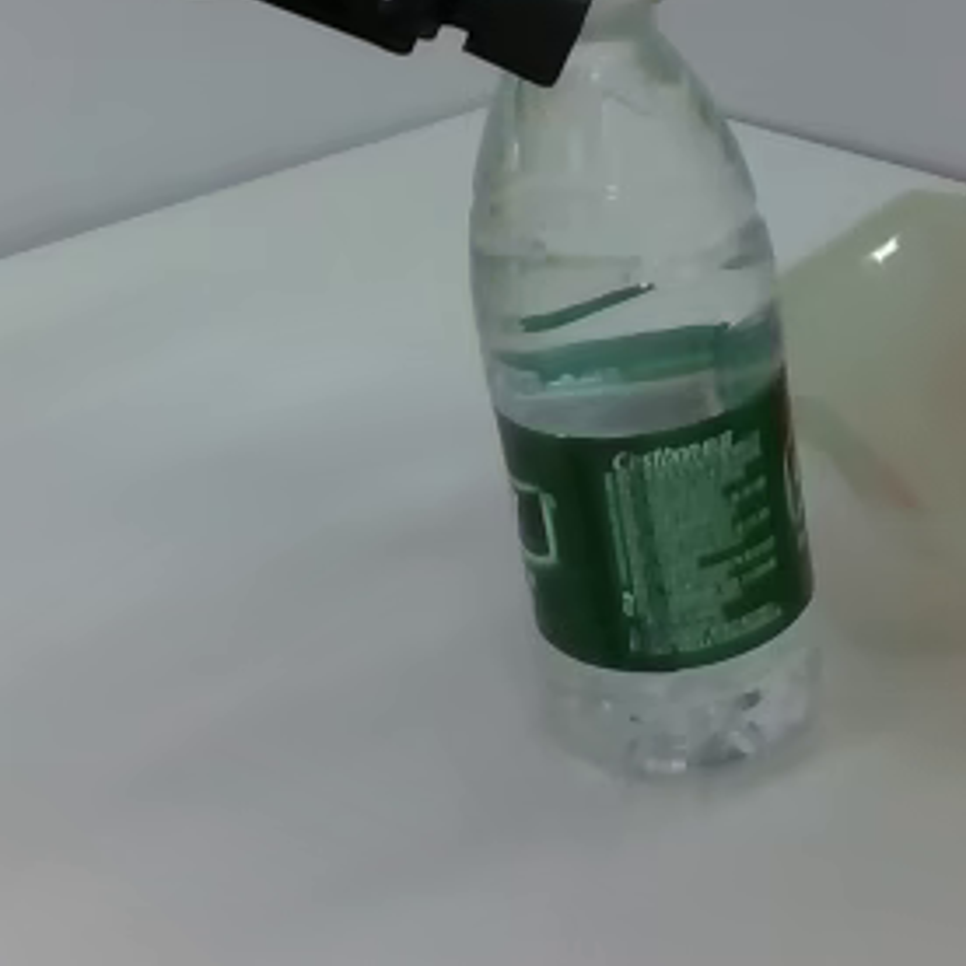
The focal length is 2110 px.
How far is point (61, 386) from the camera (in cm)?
73.6
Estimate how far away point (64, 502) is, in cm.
64.2
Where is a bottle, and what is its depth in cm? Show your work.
Position in the image: (624, 260)
Opposite edges: (485, 351), (777, 315)
Size in the image = sqrt((777 - 485)**2 + (351 - 315)**2) = 294 px
Real size ~ 6.0 cm
Depth = focal length * real size / size in the image = 2110 * 6.0 / 294 = 43.1 cm
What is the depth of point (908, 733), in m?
0.45
